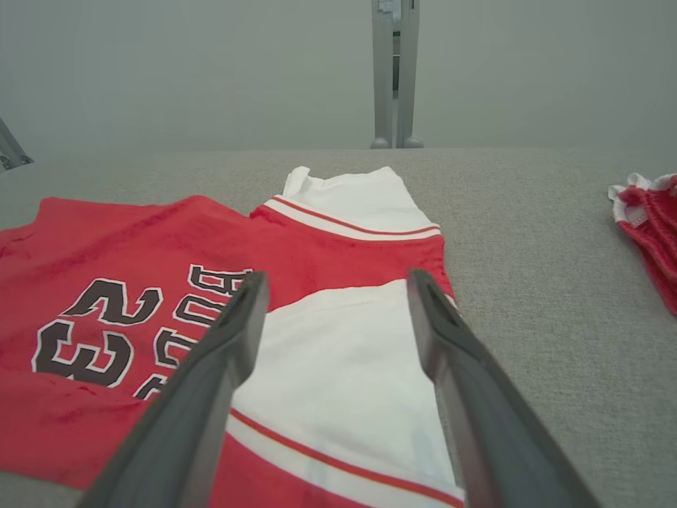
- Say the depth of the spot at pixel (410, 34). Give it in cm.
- 61.3 cm
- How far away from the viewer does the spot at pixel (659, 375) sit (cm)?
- 20.2 cm
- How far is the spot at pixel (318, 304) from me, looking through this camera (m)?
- 0.224 m
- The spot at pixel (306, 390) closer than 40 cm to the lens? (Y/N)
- Y
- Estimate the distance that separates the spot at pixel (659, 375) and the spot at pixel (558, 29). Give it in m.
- 0.602 m
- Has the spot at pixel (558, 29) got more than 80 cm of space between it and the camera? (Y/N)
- N
